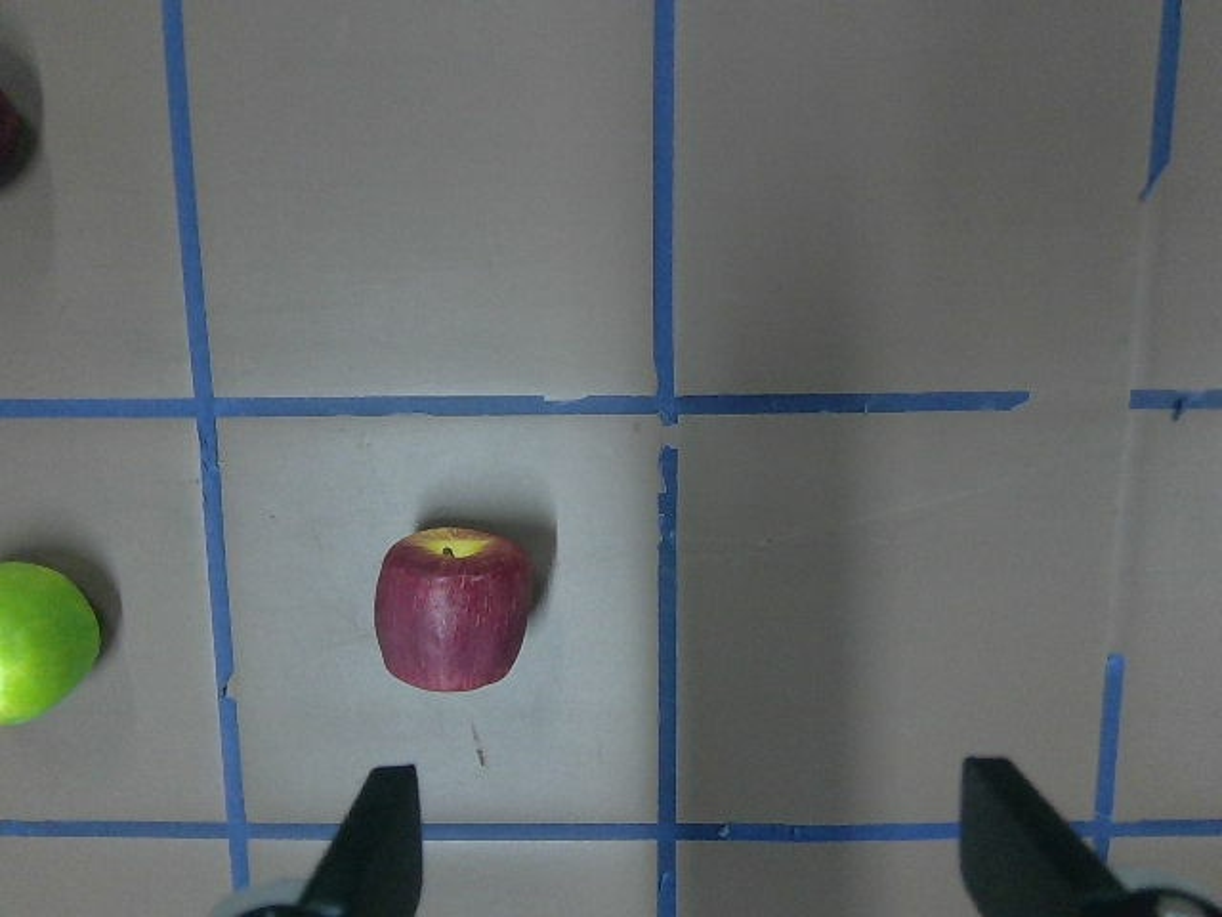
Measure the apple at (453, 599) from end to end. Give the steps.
Actual size ≈ 8.1 cm
Edges: (453, 528), (453, 690)
Size in the image = 690 − 528 = 162 px
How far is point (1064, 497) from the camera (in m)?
0.460
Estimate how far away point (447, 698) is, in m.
0.486
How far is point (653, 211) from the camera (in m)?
0.442
